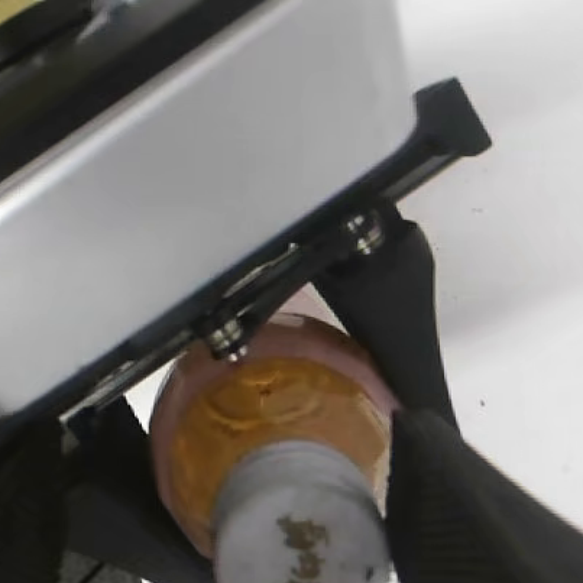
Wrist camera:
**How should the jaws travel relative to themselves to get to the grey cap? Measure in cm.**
Roughly 1.1 centimetres right, 0.8 centimetres down and 1.2 centimetres back.

